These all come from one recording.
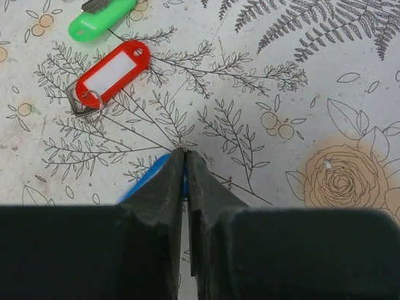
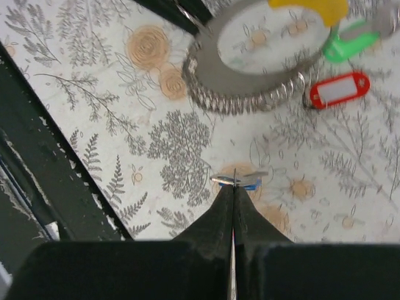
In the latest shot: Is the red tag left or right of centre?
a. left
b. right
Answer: b.
